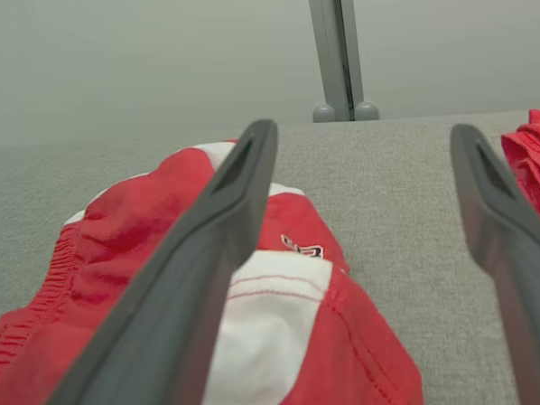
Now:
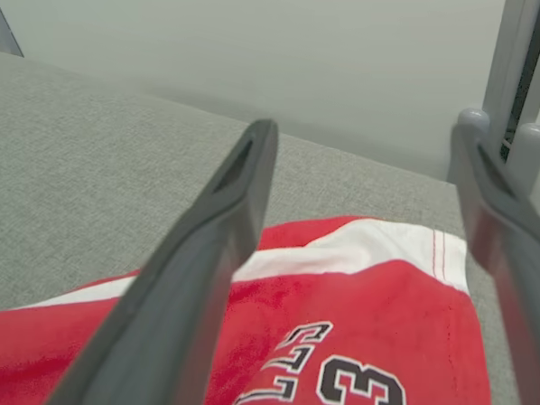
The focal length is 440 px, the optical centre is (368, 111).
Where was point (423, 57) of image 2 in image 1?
[273, 81]
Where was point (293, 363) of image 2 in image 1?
hidden
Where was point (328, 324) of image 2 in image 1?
hidden
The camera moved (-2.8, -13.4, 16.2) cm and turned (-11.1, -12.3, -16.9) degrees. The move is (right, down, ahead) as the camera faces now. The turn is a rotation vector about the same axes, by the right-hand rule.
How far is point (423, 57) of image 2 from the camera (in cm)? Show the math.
Same point in image 1: (273, 81)
Lens distortion: small
With the camera's turn undone = (273, 81) rotated by (11.1, 12.3, 16.9) degrees = (392, -18)
Shift in y = -18 - 57 = -75 px
Pixels from centre = -18 - 111 = -129 px
Depth = (focal length × move down - pixels from centre × move ahead) / shift = (440 × (-13.4) - (-129) × 16.2) / (-75) = (-5896 - (-2089.8)) / (-75) = -3806.2 / (-75) = 50.7 cm
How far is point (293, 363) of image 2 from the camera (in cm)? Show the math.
Same point in image 1: hidden, so can't triangulate
Estimated depth ≈ 18.7 cm
